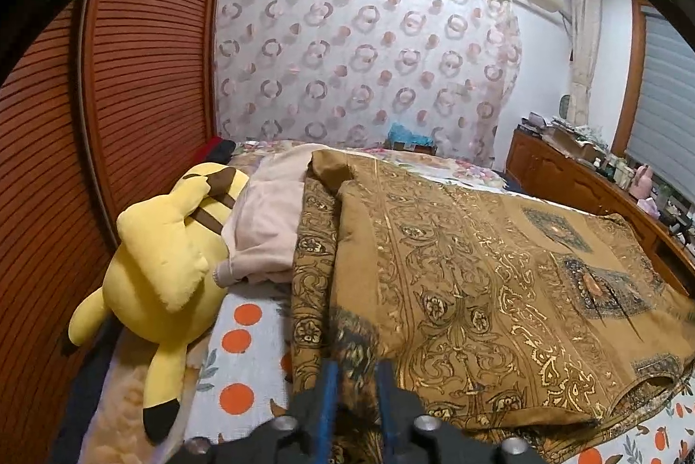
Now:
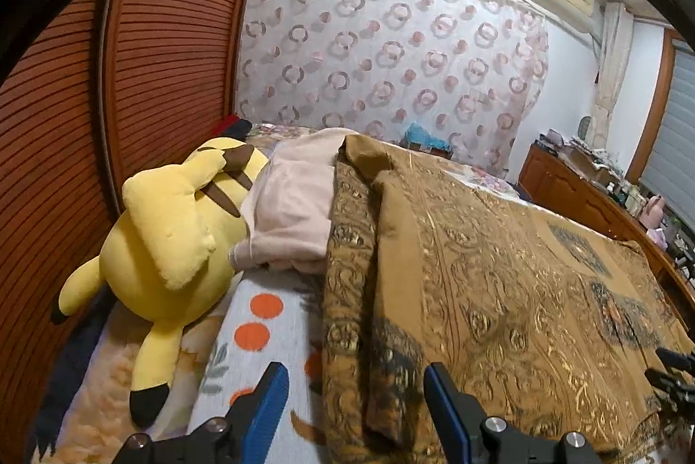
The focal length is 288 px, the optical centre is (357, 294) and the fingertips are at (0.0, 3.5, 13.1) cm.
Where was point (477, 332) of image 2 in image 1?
[433, 315]
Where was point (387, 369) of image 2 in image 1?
[340, 347]
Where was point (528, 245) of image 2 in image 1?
[496, 232]
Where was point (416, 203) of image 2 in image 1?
[375, 207]
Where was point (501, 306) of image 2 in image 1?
[459, 290]
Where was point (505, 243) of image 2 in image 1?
[467, 233]
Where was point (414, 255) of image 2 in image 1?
[369, 253]
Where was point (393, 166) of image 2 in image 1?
[353, 176]
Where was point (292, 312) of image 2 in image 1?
[270, 317]
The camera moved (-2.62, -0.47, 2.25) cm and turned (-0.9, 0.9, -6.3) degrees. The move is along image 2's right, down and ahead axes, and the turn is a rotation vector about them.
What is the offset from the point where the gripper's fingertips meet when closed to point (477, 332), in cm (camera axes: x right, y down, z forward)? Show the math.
Same point in image 1: (433, 315)
Lens distortion: too large to triangulate
Depth by eye ≈ 15.2 cm
Right of the camera ≈ 6.8 cm
Down from the camera ≈ 2.2 cm
Offset = (right, down, depth) - fingertips = (6.8, 2.2, 15.2) - (0.0, 3.5, 13.1) = (6.8, -1.3, 2.1) cm
Would closing now pinch that exact spot? no
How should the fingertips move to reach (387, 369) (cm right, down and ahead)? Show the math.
Same point in image 1: (340, 347)
Lens distortion: small
Corrected for the turn = (340, 347) rotated by (0.9, -0.9, 6.3) degrees = (330, 340)
Shift in x = 330 - 387 = -57 px
Pixels from centre = 330 - 357 = -27 px
Depth = (focal length * move right - pixels from centre * move ahead) / shift = (288 * (-2.62) - (-27) * 2.25) / (-57) = (-754.56 - (-60.75)) / (-57) = -693.81 / (-57) = 12.2 cm
Right of the camera = (x - centre x) * depth / focal length = (387 - 357) * 12.2 / 288 = 1.3 cm
Down from the camera = (y - centre y) * depth / focal length = (369 - 294) * 12.2 / 288 = 3.2 cm
Offset = (right, down, depth) - fingertips = (1.3, 3.2, 12.2) - (0.0, 3.5, 13.1) = (1.3, -0.3, -0.9) cm
Would closing now pinch that exact spot? yes
